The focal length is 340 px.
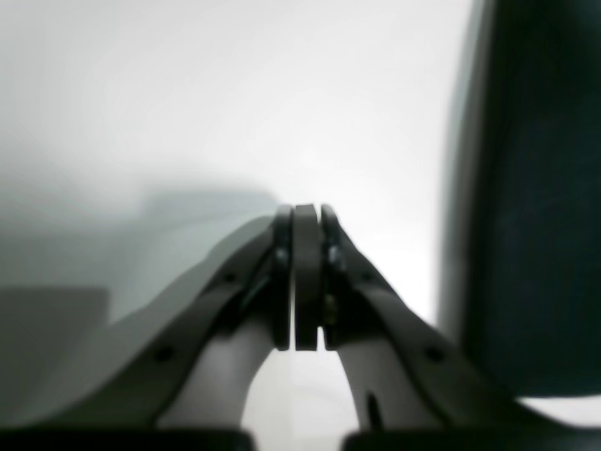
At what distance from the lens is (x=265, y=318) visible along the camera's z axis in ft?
0.31

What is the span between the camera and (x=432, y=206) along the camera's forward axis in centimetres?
15.2

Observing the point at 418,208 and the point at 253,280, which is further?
the point at 418,208

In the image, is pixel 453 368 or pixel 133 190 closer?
pixel 453 368

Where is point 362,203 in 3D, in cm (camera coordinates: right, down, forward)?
(2.6, -0.9, 14.6)

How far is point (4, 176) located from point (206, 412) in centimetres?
11.6

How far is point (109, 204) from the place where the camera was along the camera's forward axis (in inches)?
4.96

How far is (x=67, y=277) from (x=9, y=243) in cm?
2.3

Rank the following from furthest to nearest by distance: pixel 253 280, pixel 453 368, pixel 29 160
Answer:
pixel 29 160
pixel 253 280
pixel 453 368

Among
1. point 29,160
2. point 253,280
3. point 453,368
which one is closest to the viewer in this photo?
point 453,368

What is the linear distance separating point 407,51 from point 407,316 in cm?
12.7

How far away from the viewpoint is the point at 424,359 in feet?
0.20

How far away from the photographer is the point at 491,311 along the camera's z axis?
0.16 metres

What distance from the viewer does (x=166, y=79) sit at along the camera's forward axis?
13.2 centimetres

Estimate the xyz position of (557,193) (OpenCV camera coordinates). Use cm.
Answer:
(12.4, -1.5, 16.3)

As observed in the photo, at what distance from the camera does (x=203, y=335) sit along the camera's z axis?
0.222 feet

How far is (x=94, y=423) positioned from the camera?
0.05 m

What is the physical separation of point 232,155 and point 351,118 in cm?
5.3

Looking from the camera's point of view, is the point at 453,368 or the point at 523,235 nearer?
the point at 453,368

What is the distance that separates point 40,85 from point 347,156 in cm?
11.8

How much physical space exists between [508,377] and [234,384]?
14.0 cm

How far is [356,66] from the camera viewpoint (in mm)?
147

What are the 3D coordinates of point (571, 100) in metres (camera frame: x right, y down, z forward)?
(0.130, -0.060, 0.162)
